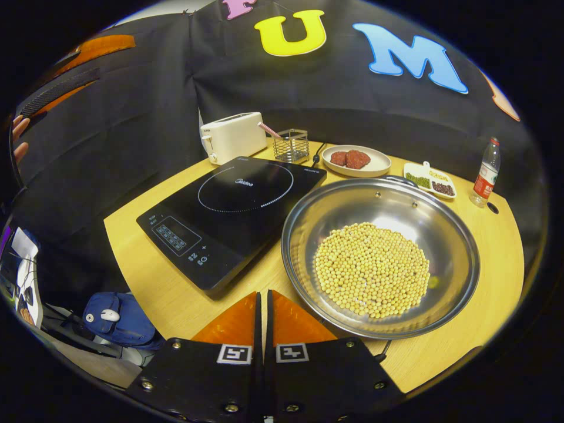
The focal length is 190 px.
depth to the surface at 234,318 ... 9.6 centimeters
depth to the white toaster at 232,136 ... 52.6 centimeters
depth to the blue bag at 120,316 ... 41.7 centimeters
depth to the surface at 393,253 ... 23.9 centimeters
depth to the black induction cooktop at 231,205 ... 30.5 centimeters
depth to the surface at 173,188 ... 47.7 centimeters
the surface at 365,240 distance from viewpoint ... 26.8 centimeters
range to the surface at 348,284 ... 21.3 centimeters
